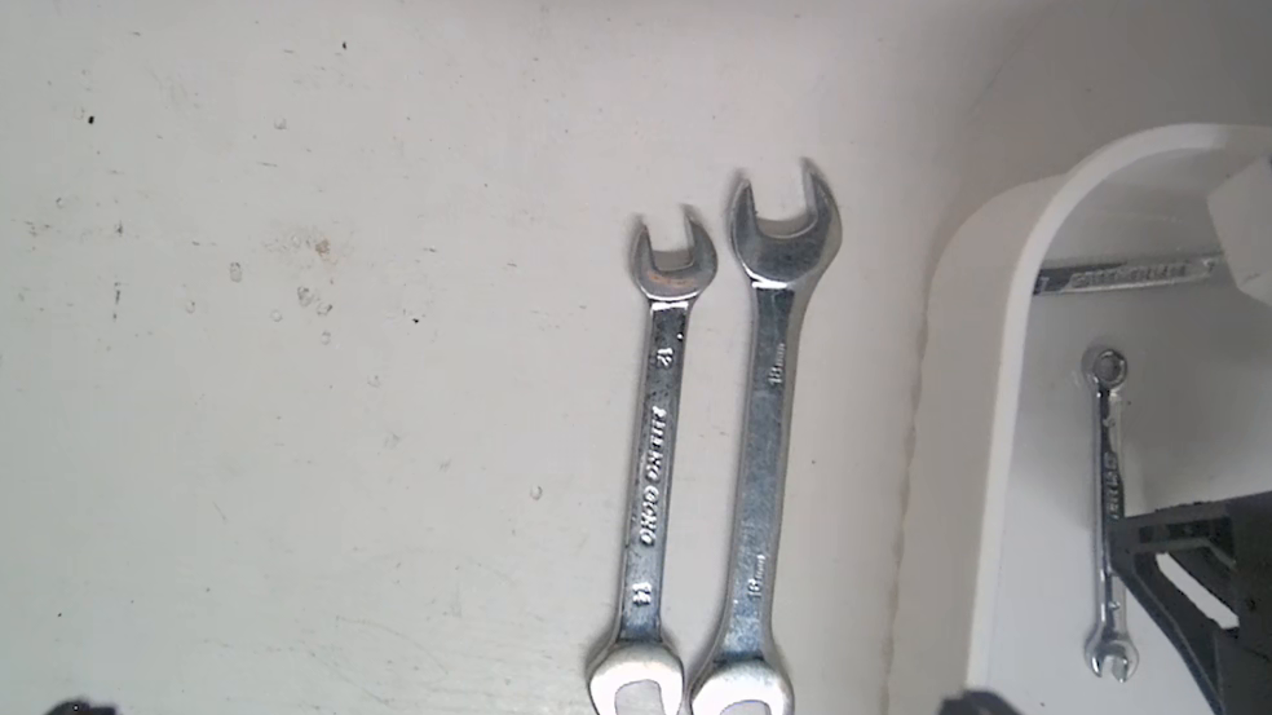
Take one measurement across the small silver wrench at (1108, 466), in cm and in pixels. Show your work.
Real size ≈ 10.0 cm
Edges: (1107, 346), (1111, 676)
Apparent size = √((1111 - 1107)² + (676 - 346)²) = 330 px
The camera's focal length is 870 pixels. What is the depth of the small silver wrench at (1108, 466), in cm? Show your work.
Depth = focal length × real size / apparent size = 870 × 10.0 / 330 = 26.4 cm
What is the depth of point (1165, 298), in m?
0.280
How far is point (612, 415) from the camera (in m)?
0.275
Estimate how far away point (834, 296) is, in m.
0.277
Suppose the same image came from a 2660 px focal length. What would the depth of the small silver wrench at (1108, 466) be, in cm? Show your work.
Depth = focal length × real size / apparent size = 2660 × 10.0 / 330 = 80.6 cm
